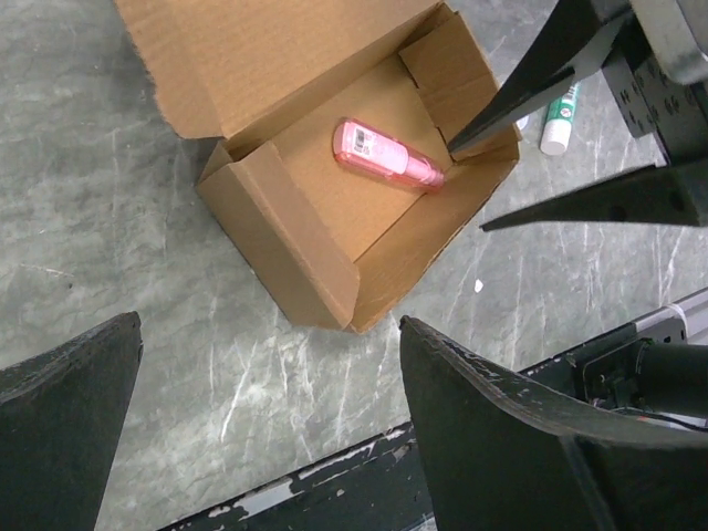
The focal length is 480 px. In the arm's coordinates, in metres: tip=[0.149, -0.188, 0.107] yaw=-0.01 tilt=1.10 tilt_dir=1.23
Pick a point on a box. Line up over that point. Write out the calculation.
Box: pixel (268, 66)
Where the gripper would land: (167, 323)
Error right in the picture ~ 0.022 m
Error up in the picture ~ 0.111 m
Picture right, in the arm's axes = (cos(yaw), sin(yaw)) = (cos(-0.01), sin(-0.01)) = (1.000, -0.010)
Picture up, in the arm's axes = (-sin(yaw), cos(yaw)) = (0.010, 1.000)
Move = error right * picture right + error up * picture up = 0.022 * (1.000, -0.010) + 0.111 * (0.010, 1.000) = (0.023, 0.111) m
Goal = tip + move = (0.149, -0.188) + (0.023, 0.111) = (0.172, -0.077) m
Length of the move = sqrt(0.023**2 + 0.111**2) = 0.113 m
Lined up to begin with (within 0.02 m)? 0.113 >= 0.02, so no
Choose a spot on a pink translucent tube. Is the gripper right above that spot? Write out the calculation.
Pink translucent tube: pixel (370, 152)
Where the gripper would land: (167, 323)
Error right in the picture ~ 0.109 m
Error up in the picture ~ 0.101 m
Picture right, in the arm's axes = (cos(yaw), sin(yaw)) = (cos(-0.01), sin(-0.01)) = (1.000, -0.010)
Picture up, in the arm's axes = (-sin(yaw), cos(yaw)) = (0.010, 1.000)
Move = error right * picture right + error up * picture up = 0.109 * (1.000, -0.010) + 0.101 * (0.010, 1.000) = (0.110, 0.100) m
Goal = tip + move = (0.149, -0.188) + (0.110, 0.100) = (0.259, -0.088) m
Length of the move = sqrt(0.110**2 + 0.100**2) = 0.149 m
Lined up (within 0.02 m)? 0.149 >= 0.02, so no
